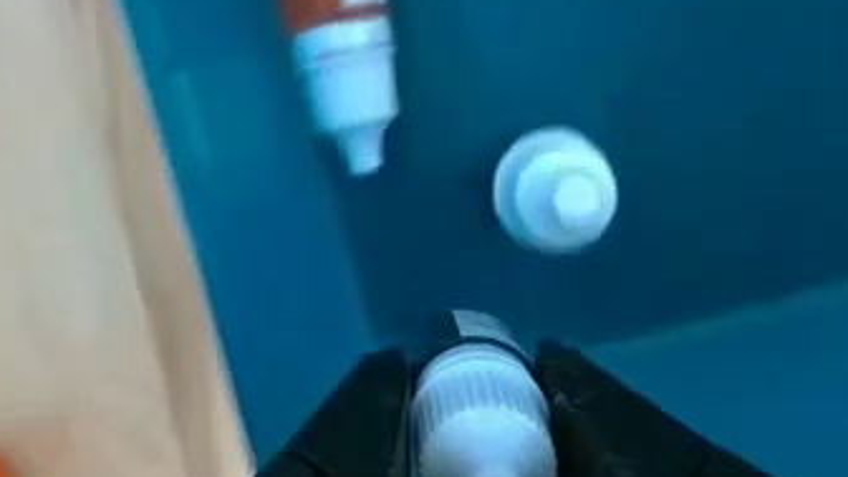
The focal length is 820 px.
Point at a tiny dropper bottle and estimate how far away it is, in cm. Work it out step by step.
Pixel: (480, 440)
Endpoints: (412, 424), (548, 424)
Apparent span = 548 − 412 = 136 px
Physical span ≈ 1.4 cm
Distance = focal length × physical span ÷ apparent span = 820 × 1.4 ÷ 136 = 8.4 cm
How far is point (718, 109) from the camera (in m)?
0.148
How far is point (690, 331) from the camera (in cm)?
15.4
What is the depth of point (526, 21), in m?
0.148
